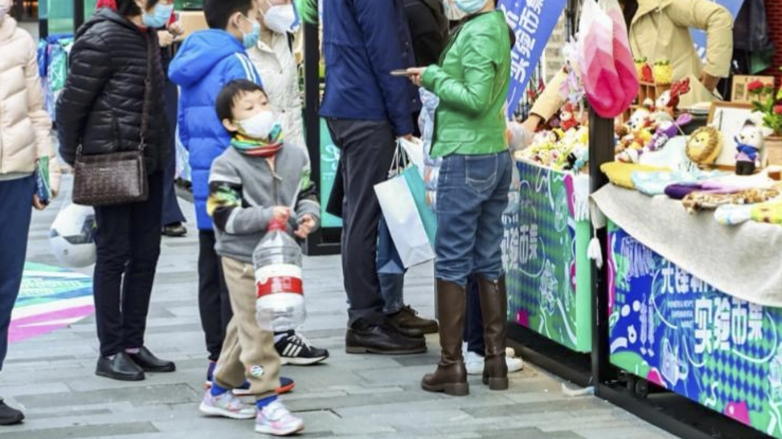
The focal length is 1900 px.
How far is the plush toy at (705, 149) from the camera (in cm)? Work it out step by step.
Opposite edges: (702, 126), (702, 167)
Real span ≈ 15.7 cm
Apparent span = 167 − 126 = 41 px
Depth = focal length × real span / apparent span = 1900 × 15.7 / 41 = 727.6 cm
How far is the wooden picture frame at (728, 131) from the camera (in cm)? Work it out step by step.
Opposite edges: (734, 102), (714, 165)
Real span ≈ 25.2 cm
Apparent span = √((734 − 714)² + (165 − 102)²) = 66 px
Depth = focal length × real span / apparent span = 1900 × 25.2 / 66 = 725.5 cm
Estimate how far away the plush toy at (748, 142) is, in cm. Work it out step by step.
Opposite edges: (750, 117), (749, 175)
Real span ≈ 21.2 cm
Apparent span = √((750 − 749)² + (175 − 117)²) = 58 px
Depth = focal length × real span / apparent span = 1900 × 21.2 / 58 = 694.5 cm
